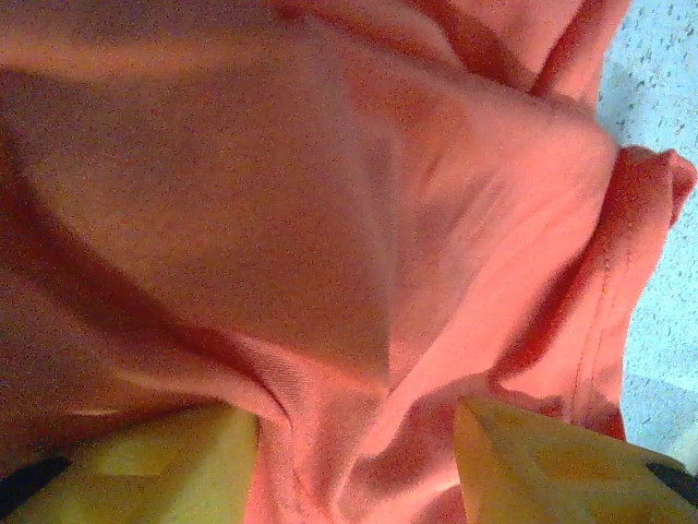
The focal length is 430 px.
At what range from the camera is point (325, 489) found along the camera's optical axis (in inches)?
4.28

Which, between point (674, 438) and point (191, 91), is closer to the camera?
point (191, 91)

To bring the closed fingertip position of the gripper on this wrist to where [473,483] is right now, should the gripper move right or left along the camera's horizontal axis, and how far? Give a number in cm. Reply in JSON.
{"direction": "right", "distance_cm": 2.2}

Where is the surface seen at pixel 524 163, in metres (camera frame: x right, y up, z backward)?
(0.045, 0.025, -0.108)

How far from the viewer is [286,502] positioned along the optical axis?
4.20 inches

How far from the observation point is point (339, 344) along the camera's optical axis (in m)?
0.09

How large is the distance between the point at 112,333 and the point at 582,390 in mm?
151

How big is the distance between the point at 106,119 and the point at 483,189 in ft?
0.27

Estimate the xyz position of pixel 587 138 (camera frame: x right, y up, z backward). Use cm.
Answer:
(6.6, 3.4, -11.7)

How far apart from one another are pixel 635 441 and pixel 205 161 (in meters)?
0.33

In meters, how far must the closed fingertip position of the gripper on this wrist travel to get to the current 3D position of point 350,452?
0.02

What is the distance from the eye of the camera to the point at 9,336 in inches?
2.57

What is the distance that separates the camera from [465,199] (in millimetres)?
106

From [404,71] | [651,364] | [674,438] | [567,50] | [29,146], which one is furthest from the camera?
[674,438]

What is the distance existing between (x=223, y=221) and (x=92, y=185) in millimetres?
22

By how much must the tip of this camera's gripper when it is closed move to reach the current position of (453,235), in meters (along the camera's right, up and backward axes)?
(0.025, 0.041, -0.015)

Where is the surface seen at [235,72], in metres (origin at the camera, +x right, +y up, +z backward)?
(-0.020, 0.033, -0.074)

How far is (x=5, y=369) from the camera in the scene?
6.5 cm

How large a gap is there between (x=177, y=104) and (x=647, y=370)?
0.909ft

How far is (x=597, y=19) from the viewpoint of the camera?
11.3 centimetres

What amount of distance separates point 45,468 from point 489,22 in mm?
126

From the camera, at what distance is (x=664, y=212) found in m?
0.13

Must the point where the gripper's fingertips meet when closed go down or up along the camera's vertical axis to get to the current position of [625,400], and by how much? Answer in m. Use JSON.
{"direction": "down", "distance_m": 0.045}

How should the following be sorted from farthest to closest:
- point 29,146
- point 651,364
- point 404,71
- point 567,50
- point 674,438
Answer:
point 674,438 > point 651,364 > point 567,50 > point 404,71 > point 29,146

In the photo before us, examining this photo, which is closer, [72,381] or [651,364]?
[72,381]

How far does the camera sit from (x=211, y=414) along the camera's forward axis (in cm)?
7.9
